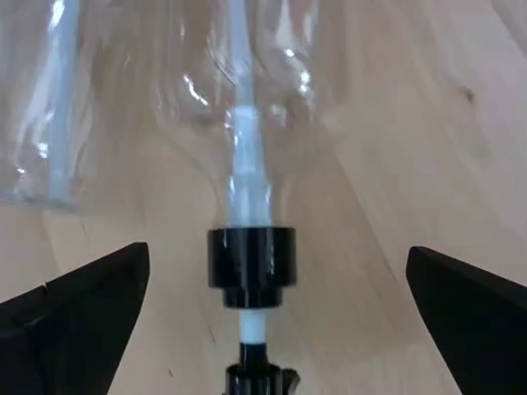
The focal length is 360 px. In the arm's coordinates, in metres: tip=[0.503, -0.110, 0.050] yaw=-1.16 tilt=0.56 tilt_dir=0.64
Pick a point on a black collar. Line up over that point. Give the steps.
Black collar: pixel (253, 264)
Going straight down, the gripper lands at: (282, 263)
Error right in the image ≈ -0.010 m
Error up in the image ≈ 0.000 m
Image right, in the arm's axes = (cos(yaw), sin(yaw)) = (cos(-1.16), sin(-1.16)) = (0.399, -0.917)
Image up, in the arm's axes = (-sin(yaw), cos(yaw)) = (0.917, 0.399)
Move = error right × image right + error up × image up = -0.010 × (0.399, -0.917) + 0.000 × (0.917, 0.399) = (-0.004, 0.009) m
New position = tip + move = (0.503, -0.110) + (-0.004, 0.009) = (0.499, -0.101) m
Distance to move = √((-0.004)² + 0.009²) = 0.010 m
Lined up to begin with (within 0.02 m)? 0.010 < 0.02, so yes
